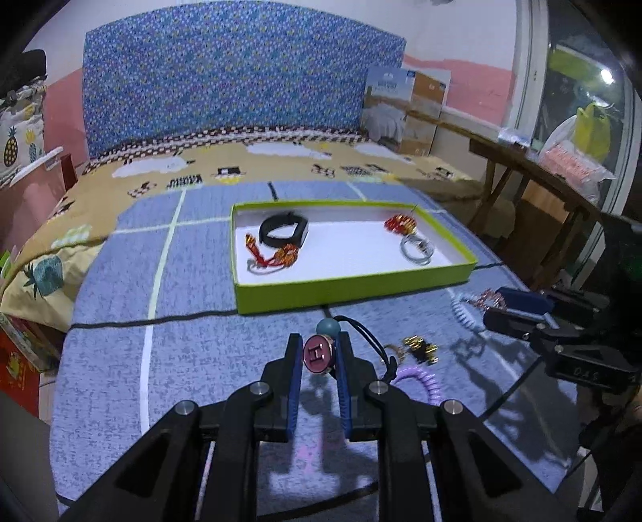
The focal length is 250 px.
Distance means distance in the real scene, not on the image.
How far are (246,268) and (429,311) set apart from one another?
0.193 m

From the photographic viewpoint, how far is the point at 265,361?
0.566 feet

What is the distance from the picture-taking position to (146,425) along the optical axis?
0.112 metres

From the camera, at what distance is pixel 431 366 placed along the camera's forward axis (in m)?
0.185

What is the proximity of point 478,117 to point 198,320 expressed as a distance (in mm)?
1607

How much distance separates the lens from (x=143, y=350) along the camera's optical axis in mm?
155

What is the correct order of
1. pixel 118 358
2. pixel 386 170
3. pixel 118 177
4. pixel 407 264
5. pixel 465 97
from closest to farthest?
pixel 118 358
pixel 407 264
pixel 118 177
pixel 386 170
pixel 465 97

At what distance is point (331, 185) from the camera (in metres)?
0.450

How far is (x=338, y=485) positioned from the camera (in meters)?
0.108

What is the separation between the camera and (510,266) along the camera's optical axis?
40.55 inches

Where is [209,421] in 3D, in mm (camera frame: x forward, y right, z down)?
(61, -33, 44)

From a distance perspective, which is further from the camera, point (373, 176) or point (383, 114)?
point (383, 114)

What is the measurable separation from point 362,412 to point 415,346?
14.1cm

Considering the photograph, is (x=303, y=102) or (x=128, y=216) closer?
(x=128, y=216)

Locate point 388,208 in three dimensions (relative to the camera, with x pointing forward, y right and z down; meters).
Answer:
(0.356, 0.108, -0.103)

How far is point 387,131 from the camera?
1214 millimetres

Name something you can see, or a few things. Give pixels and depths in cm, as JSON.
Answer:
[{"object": "teal bead", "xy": [328, 327], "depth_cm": 12.8}]
